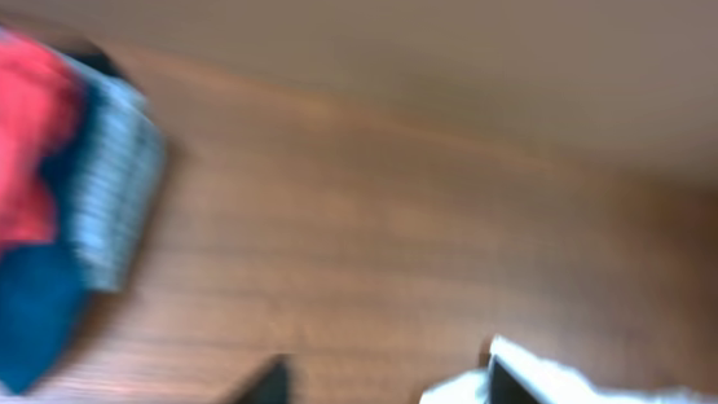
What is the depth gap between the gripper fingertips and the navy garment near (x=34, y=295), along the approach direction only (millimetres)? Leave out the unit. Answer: 193
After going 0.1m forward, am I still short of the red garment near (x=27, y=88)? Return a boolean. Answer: true
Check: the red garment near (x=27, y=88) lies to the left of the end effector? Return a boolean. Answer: true
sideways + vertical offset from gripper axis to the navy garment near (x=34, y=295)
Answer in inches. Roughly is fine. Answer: left by 11, down by 5
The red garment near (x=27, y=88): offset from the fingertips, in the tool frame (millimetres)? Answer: left by 268, up by 28, forward by 246
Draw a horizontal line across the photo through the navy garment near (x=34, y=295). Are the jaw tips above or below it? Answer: below
